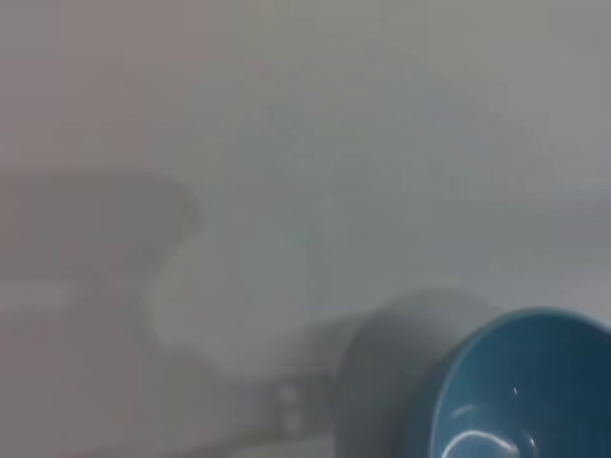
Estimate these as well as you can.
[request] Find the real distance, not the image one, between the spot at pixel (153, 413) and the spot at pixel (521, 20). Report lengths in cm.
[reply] 38.7cm
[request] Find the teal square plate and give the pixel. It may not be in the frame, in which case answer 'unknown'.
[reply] unknown
